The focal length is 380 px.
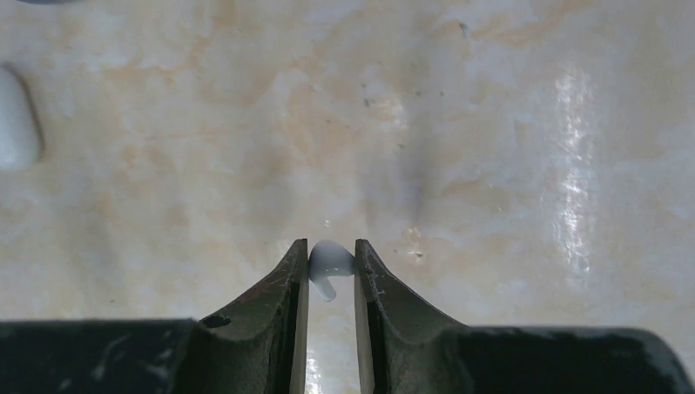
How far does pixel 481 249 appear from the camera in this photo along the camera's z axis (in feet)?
0.604

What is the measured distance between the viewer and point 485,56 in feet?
0.525

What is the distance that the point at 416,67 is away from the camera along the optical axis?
0.556ft

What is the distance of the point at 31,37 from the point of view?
0.232 m

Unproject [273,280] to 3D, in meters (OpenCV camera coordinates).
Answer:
(-0.020, 0.022, 0.100)

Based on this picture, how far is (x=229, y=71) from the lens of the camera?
0.650 feet

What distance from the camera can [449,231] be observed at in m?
0.186

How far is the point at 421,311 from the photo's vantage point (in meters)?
0.081

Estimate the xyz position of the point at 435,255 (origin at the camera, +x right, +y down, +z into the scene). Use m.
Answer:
(0.045, 0.030, 0.192)

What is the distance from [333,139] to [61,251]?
240 mm

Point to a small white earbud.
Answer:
[327,262]

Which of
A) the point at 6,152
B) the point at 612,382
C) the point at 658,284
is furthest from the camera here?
the point at 6,152

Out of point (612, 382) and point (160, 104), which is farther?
point (160, 104)

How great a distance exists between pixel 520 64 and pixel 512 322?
124mm

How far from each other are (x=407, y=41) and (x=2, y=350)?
16.9 cm

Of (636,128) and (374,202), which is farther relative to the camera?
(374,202)

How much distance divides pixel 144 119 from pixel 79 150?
0.063 meters

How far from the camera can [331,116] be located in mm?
188
